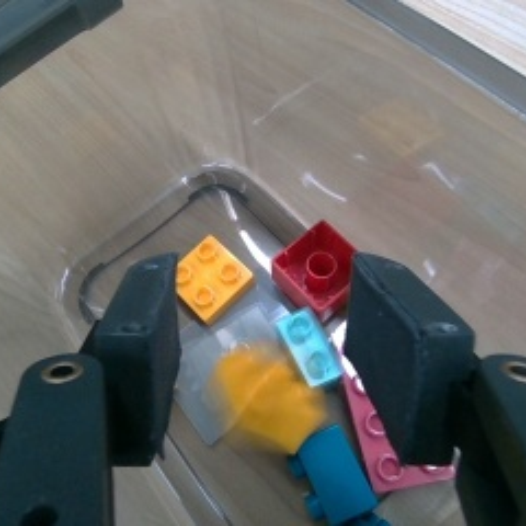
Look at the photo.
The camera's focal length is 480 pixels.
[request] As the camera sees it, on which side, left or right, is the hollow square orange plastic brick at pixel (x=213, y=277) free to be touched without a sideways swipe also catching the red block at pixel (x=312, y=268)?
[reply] left
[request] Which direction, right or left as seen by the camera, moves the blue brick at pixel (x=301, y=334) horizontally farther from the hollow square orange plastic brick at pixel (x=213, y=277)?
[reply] right
